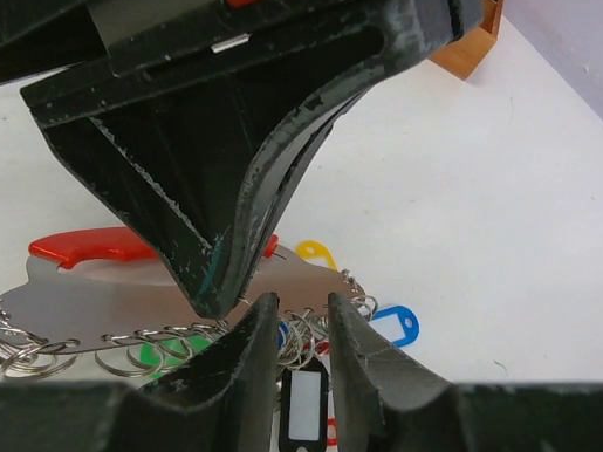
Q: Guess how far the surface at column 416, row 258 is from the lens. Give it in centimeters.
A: 29.1 cm
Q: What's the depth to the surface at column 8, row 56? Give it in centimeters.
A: 10.0 cm
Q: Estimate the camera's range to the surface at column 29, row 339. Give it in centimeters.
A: 13.7 cm
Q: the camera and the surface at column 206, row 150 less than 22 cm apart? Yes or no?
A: yes
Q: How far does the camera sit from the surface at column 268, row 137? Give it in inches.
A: 3.5 in
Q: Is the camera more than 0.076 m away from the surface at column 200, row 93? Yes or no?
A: yes
